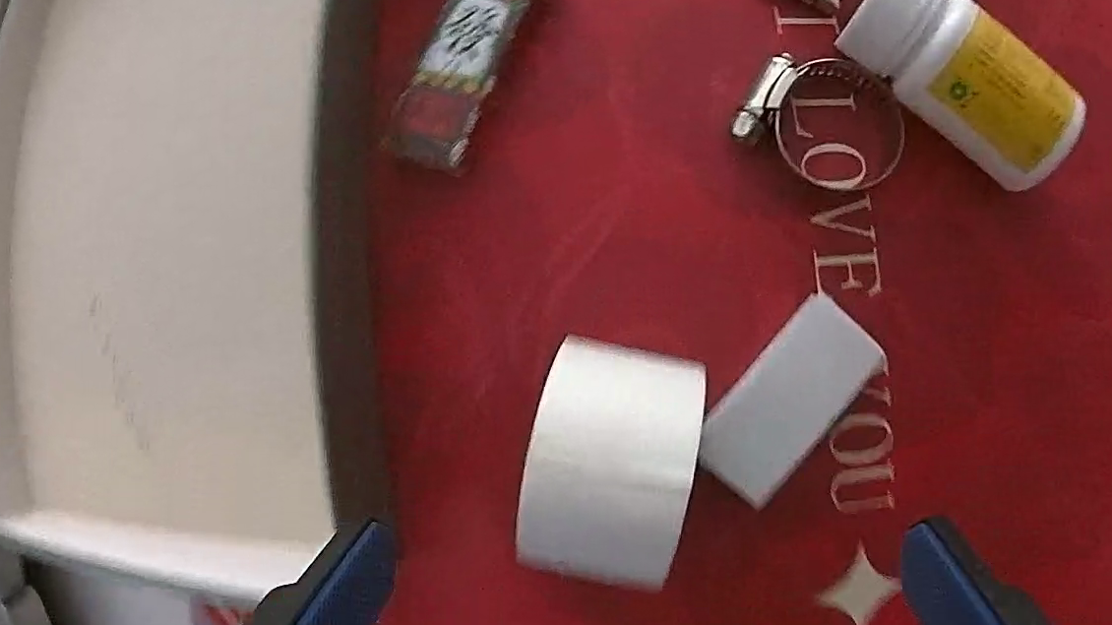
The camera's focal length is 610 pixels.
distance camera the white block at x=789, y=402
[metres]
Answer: roughly 0.150 m
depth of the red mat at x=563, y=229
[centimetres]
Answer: roughly 15.6 cm
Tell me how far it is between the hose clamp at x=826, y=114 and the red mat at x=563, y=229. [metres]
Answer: roughly 0.079 m
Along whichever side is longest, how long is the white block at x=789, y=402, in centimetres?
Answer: roughly 5.3 cm
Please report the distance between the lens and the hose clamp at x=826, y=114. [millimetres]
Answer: roughly 153 mm
